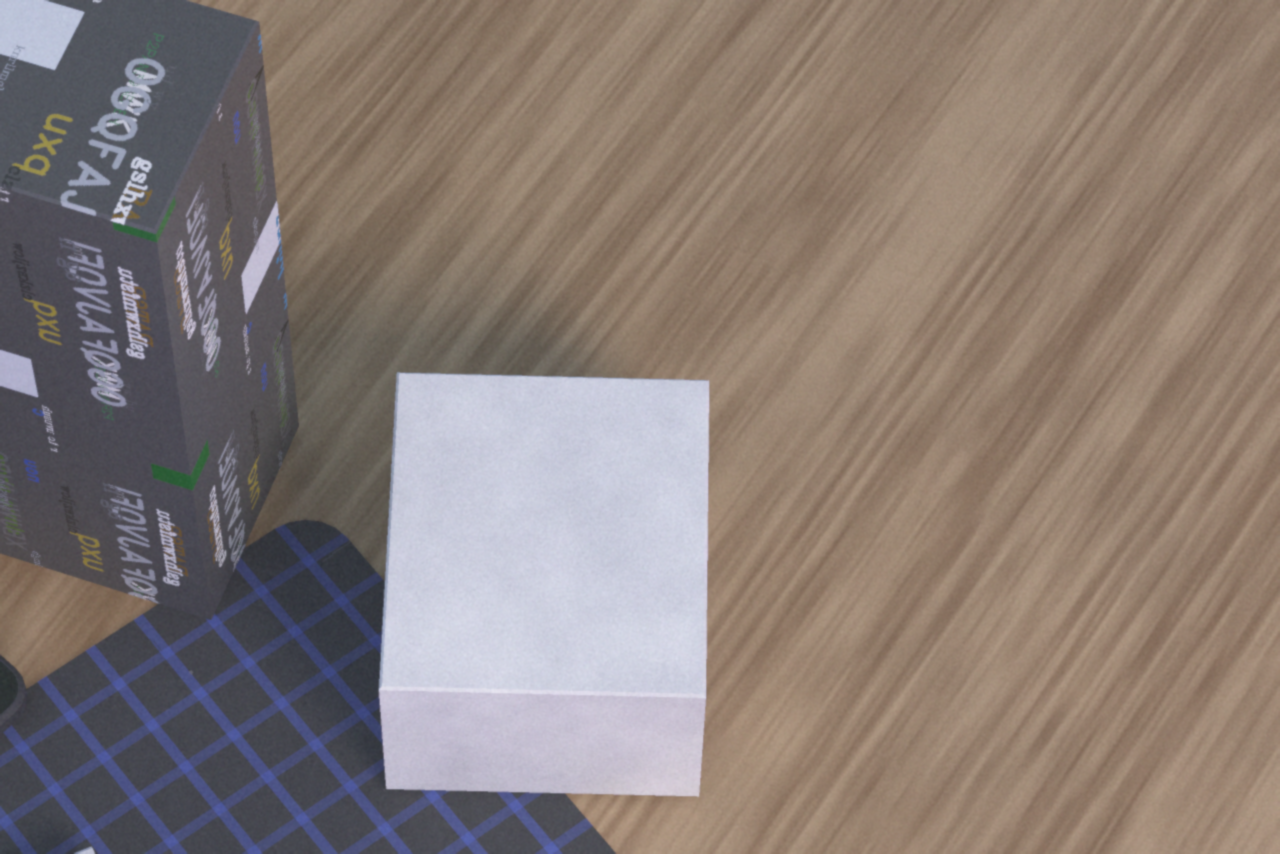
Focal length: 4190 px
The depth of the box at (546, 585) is 3.9 ft.
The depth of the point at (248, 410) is 4.0 ft.
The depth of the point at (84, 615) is 4.1 ft.
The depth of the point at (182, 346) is 3.7 ft.
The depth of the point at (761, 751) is 4.0 ft.
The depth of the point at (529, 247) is 4.3 ft.
